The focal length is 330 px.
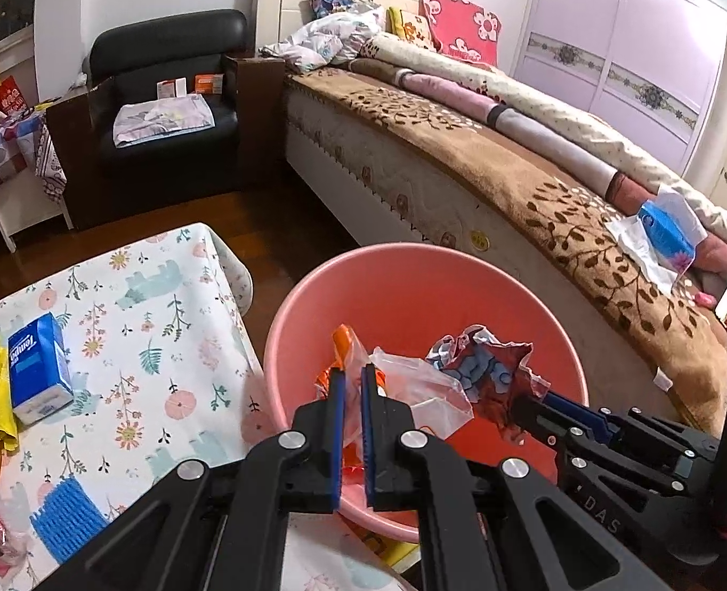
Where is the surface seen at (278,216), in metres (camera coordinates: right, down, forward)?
(-0.311, -0.291, 1.153)

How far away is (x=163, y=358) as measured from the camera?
0.199 m

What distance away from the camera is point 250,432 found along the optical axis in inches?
6.80

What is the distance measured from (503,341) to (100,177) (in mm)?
1285

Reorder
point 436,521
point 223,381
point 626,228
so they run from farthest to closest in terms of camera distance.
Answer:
point 626,228 → point 223,381 → point 436,521

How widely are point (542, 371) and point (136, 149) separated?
3.943ft

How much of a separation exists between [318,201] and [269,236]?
285 mm

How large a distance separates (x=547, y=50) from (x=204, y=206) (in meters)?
2.927

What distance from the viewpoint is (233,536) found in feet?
0.149

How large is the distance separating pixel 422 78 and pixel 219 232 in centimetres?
83.9

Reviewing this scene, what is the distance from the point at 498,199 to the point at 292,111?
0.922m

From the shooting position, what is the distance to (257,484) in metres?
0.061

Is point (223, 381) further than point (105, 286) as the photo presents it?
No

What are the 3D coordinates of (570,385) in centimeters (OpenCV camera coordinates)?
(15.4, 6.7, 20.2)

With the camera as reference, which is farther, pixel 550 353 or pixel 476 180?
pixel 476 180

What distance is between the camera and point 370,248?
255 millimetres

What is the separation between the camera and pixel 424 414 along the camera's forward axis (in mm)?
131

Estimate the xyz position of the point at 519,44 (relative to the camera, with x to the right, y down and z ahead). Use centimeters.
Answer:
(140.6, -220.1, 201.7)

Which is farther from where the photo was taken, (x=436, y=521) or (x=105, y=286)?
(x=105, y=286)

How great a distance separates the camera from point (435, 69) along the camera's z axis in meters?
0.831

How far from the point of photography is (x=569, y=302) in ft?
1.382

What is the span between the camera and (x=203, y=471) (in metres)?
0.063

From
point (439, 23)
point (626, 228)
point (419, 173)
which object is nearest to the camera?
point (626, 228)
